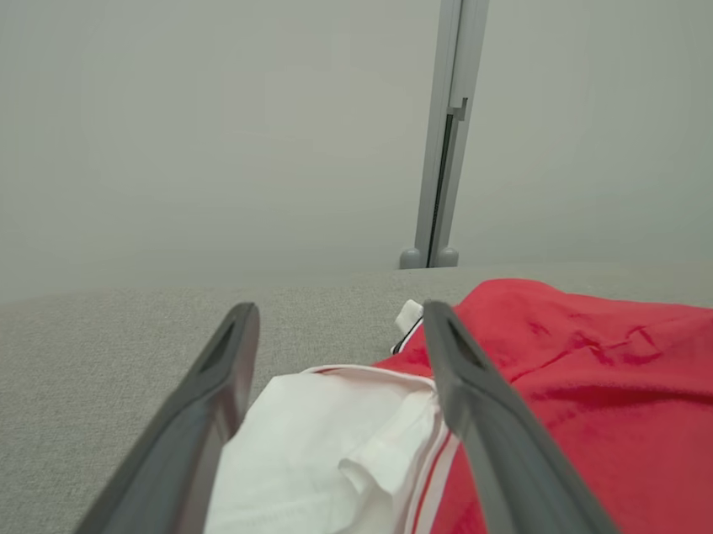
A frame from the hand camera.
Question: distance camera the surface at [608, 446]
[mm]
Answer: 179 millimetres

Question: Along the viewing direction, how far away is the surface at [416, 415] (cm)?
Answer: 17.1 centimetres

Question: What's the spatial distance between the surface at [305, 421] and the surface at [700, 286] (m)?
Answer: 0.461 metres

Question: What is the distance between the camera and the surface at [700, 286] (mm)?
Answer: 428 millimetres

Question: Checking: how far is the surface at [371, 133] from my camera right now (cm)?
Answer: 67.4 centimetres

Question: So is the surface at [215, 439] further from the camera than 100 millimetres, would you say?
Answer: no

